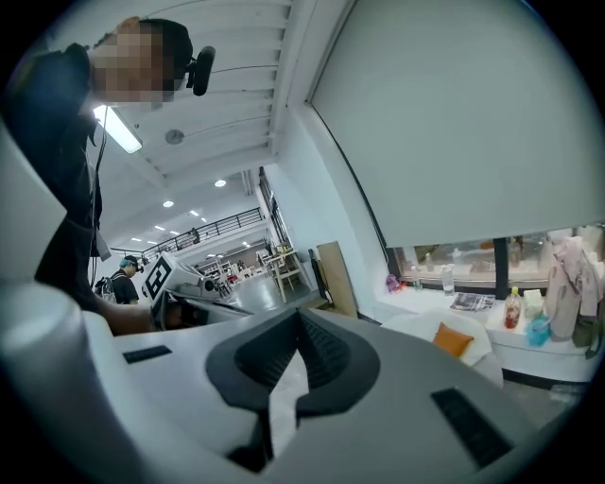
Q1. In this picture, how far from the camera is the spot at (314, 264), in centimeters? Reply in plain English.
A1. The distance between the lens and the spot at (314, 264) is 231.9 centimeters.

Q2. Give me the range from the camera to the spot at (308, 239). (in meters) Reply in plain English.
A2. The spot at (308, 239) has a depth from the camera of 2.355 meters.

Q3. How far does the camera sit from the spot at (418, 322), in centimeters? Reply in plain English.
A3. The spot at (418, 322) has a depth from the camera of 64.3 centimeters.

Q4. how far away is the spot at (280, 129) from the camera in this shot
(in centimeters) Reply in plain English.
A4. The spot at (280, 129) appears at a camera distance of 176.4 centimeters.

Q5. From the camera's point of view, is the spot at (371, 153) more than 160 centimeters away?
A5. No.

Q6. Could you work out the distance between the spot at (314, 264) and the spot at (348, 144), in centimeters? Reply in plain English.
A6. The vector from the spot at (314, 264) to the spot at (348, 144) has a length of 176.2 centimeters.

